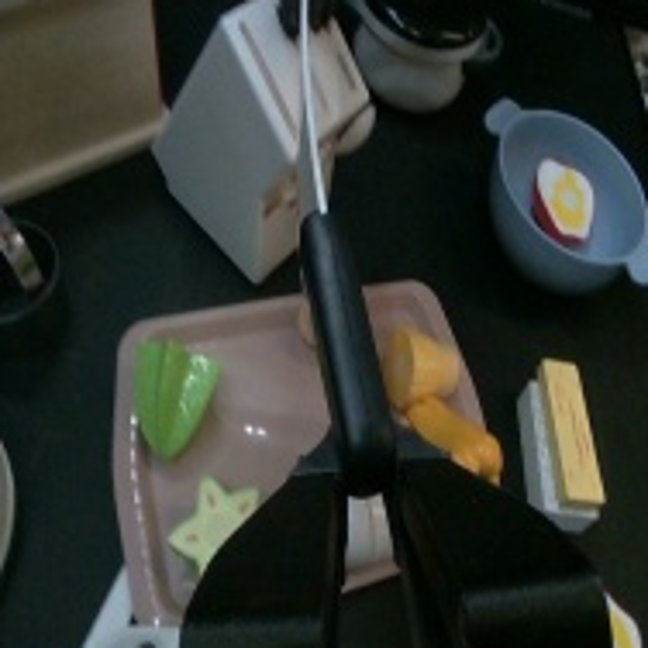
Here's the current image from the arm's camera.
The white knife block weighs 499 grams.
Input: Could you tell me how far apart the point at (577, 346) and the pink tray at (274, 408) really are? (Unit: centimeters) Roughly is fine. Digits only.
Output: 22
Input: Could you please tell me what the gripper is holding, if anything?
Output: The gripper is holding a knife by its black handle.
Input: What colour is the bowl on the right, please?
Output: Greyish blue
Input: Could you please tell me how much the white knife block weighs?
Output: The white knife block weighs 499 grams.
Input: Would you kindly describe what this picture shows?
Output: A gripper holds a knife above a pinkish tray of toy-like food pieces on a dark surface, with a white knife block, a pot and a bowl nearby.
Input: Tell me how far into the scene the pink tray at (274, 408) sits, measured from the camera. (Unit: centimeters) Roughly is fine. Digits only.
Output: 32
